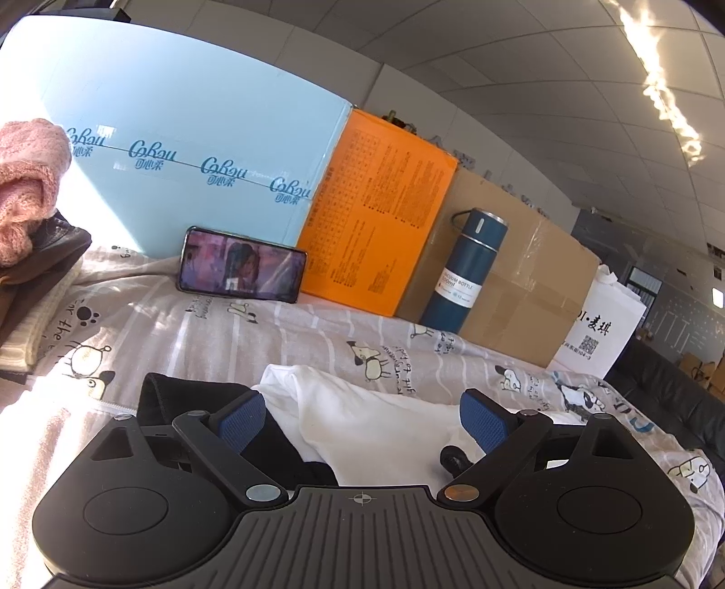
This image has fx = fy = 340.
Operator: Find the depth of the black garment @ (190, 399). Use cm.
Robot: 17.7
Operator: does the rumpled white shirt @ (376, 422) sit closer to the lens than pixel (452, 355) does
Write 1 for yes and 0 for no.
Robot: 1
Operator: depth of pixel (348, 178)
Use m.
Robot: 0.456
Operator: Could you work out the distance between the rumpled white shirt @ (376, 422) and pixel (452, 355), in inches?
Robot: 8.0
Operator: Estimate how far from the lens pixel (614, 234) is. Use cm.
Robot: 489.1
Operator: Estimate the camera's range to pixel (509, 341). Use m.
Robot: 0.638
